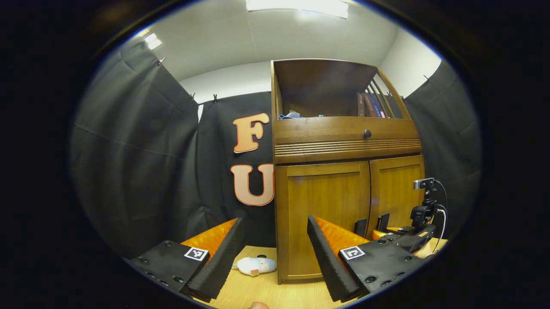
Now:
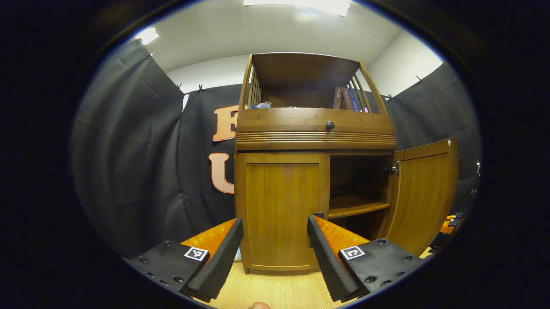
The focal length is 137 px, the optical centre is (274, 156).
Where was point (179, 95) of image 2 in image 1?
[194, 105]
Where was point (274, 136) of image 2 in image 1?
[315, 147]
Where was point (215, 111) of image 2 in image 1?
[234, 122]
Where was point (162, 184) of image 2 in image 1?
[181, 198]
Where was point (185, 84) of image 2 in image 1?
[199, 94]
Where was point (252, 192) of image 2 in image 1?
[294, 207]
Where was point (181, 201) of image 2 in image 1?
[202, 214]
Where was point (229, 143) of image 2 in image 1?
[253, 154]
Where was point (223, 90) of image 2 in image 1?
[239, 99]
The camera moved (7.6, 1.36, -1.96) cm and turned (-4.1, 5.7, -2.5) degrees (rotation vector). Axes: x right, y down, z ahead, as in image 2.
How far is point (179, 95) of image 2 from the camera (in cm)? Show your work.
Same point in image 1: (194, 105)
Lens distortion: too large to triangulate
Depth ≈ 91.5 cm
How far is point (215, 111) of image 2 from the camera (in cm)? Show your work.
Same point in image 1: (234, 122)
Lens distortion: too large to triangulate
Depth ≈ 94.4 cm
